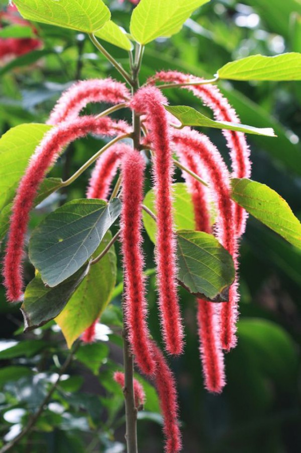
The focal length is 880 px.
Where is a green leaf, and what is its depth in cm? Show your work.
Position in the image: (90, 295)
Edges: (66, 341), (111, 236)
Apparent span = √((111 − 66)² + (341 − 236)²) = 114 px
Real span ≈ 14.4 cm
Distance = focal length × real span ÷ apparent span = 880 × 14.4 ÷ 114 = 111.2 cm
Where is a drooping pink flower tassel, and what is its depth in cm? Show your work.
Position in the image: (165, 213)
Edges: (153, 88), (175, 352)
Apparent span = √((175 − 153)² + (352 − 88)²) = 265 px
Real span ≈ 27.1 cm
Distance = focal length × real span ÷ apparent span = 880 × 27.1 ÷ 265 = 90.0 cm
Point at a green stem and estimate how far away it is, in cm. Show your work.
Position in the image: (93, 160)
Edges: (61, 186), (131, 134)
Apparent span = √((131 − 61)² + (186 − 134)²) = 87 px
Real span ≈ 10.3 cm
Distance = focal length × real span ÷ apparent span = 880 × 10.3 ÷ 87 = 104.2 cm
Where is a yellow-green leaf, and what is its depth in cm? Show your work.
Position in the image: (114, 35)
Edges: (100, 28), (132, 47)
Apparent span = √((132 − 100)² + (47 − 28)²) = 37 px
Real span ≈ 4.5 cm
Distance = focal length × real span ÷ apparent span = 880 × 4.5 ÷ 37 = 107.0 cm
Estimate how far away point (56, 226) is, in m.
1.012
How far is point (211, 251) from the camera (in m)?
1.006
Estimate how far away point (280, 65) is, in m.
1.040
